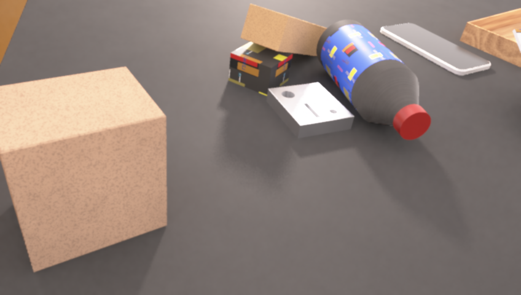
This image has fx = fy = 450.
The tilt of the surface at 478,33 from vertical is 0°.
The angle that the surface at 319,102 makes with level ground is 0°.
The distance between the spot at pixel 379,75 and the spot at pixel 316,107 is 2.6 in.
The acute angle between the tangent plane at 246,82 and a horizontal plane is 90°.
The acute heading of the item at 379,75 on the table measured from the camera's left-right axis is 76°.
